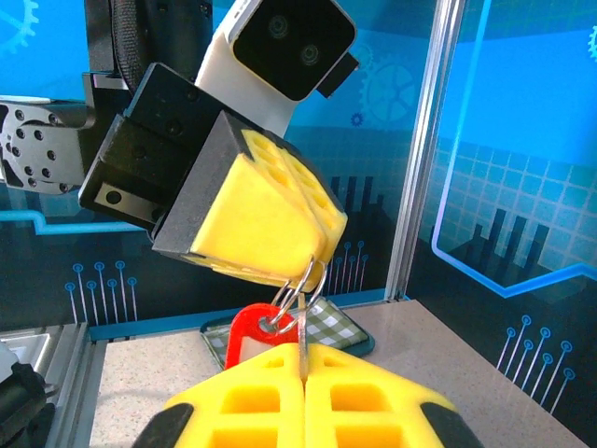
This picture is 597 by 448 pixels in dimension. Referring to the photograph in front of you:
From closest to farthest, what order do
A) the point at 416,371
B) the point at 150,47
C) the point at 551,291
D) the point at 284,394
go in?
the point at 284,394
the point at 150,47
the point at 551,291
the point at 416,371

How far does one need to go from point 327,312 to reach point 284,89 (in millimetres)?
699

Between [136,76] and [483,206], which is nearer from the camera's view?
[136,76]

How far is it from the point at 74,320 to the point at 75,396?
0.662ft

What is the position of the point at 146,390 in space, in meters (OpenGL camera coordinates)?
(-0.247, -0.263, -0.586)

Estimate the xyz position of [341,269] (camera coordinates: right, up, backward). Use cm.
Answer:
(10.5, -10.4, -91.5)

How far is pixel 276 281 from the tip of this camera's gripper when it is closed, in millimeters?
27

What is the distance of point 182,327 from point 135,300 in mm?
111

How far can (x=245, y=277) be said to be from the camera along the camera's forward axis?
0.396 ft

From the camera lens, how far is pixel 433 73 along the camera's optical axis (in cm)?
78.8

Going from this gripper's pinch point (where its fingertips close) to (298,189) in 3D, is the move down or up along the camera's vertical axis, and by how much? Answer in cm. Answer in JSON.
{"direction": "up", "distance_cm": 4.7}

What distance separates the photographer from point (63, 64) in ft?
1.873

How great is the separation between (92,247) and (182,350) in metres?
0.257

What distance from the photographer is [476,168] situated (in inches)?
29.03

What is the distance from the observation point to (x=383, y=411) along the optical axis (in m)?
0.068

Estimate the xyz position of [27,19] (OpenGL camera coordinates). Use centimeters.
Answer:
(-40.4, 30.9, -53.8)

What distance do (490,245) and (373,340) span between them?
0.298m

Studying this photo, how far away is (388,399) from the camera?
6.6 centimetres

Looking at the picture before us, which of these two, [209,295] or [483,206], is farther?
[209,295]

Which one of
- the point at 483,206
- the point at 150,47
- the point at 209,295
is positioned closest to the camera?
the point at 150,47

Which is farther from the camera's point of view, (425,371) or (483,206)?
(483,206)

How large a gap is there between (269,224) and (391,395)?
0.057 m

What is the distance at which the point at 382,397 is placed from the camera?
0.226ft

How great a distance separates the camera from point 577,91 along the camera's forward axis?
0.554 m

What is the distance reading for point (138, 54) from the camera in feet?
0.641

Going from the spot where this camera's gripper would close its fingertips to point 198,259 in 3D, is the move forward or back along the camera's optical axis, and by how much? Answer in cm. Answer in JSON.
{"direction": "forward", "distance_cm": 2.3}

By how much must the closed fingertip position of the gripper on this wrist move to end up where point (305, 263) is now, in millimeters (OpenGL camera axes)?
(0, 24, -13)
